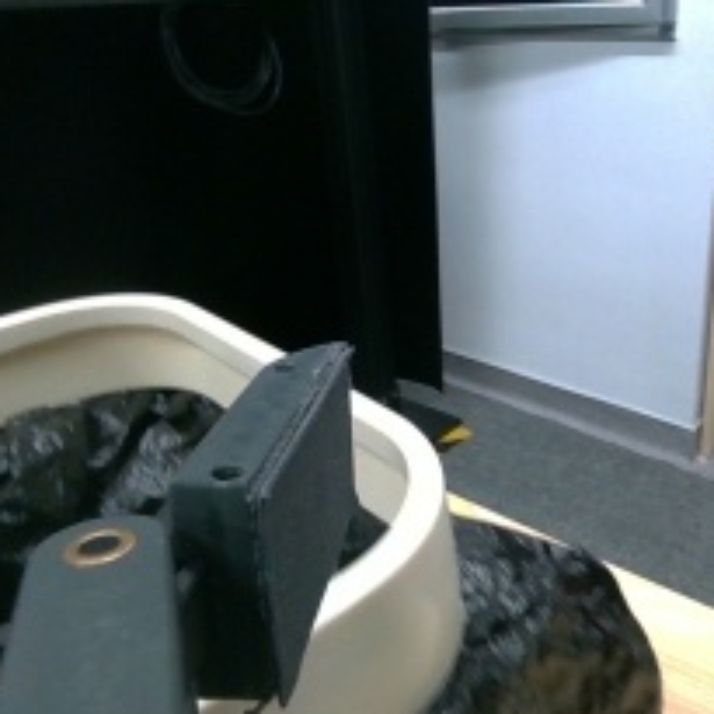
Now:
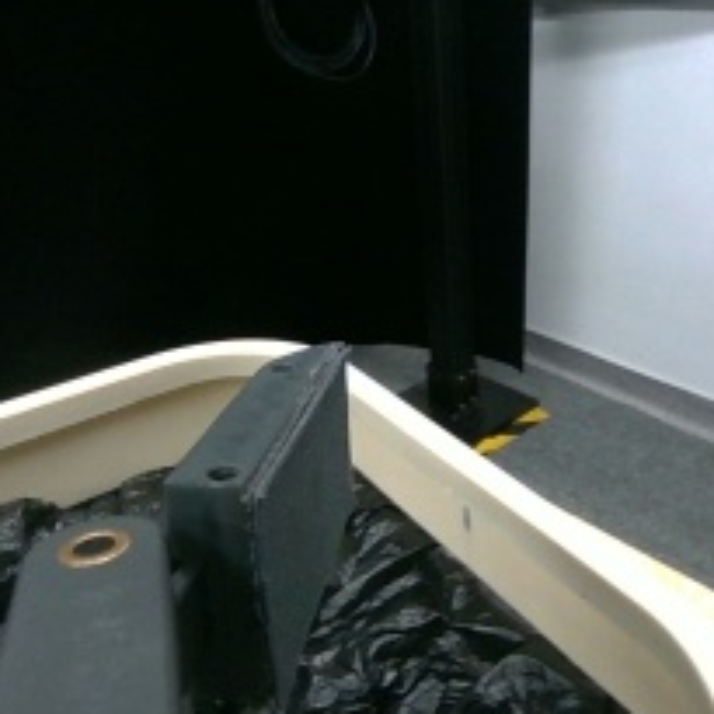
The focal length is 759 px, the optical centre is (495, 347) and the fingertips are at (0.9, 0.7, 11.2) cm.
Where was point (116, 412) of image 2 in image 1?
[4, 355]
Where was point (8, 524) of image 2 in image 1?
out of view
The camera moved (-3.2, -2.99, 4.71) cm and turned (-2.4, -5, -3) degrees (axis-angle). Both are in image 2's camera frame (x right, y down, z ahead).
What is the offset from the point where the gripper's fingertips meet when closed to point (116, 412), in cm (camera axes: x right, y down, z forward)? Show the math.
In image 1: (4, 355)
Lens distortion: small
Without the rotation = (4, 355) rotated by (2.4, 5, 3) degrees = (94, 301)
Disparity in y = 301 - 412 = -111 px
Pixels from centre = 301 - 347 = -46 px
Depth = (focal length * move down - pixels from centre * move ahead) / disparity = (759 * (-2.99) - (-46) * 4.71) / (-111) = (-2269.41 - (-216.66)) / (-111) = -2052.75 / (-111) = 18.5 cm
Right of the camera = (x - centre x) * depth / focal length = (116 - 495) * 18.5 / 759 = -9.2 cm
Down from the camera = (y - centre y) * depth / focal length = (412 - 347) * 18.5 / 759 = 1.6 cm
Offset = (right, down, depth) - fingertips = (-9.2, 1.6, 18.5) - (0.9, 0.7, 11.2) = (-10.1, 0.9, 7.3) cm
Is that point where the fingertips would close? no
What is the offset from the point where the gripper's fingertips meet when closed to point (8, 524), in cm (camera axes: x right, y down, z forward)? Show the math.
In image 1: out of view, so can't triangulate
Depth by eye: about 16.5 cm
Right of the camera = (x - centre x) * depth / focal length = (8 - 495) * 16.5 / 759 = -10.6 cm
Down from the camera = (y - centre y) * depth / focal length = (524 - 347) * 16.5 / 759 = 3.8 cm
Offset = (right, down, depth) - fingertips = (-10.6, 3.8, 16.5) - (0.9, 0.7, 11.2) = (-11.5, 3.1, 5.3) cm
Is that point where the fingertips would close? no
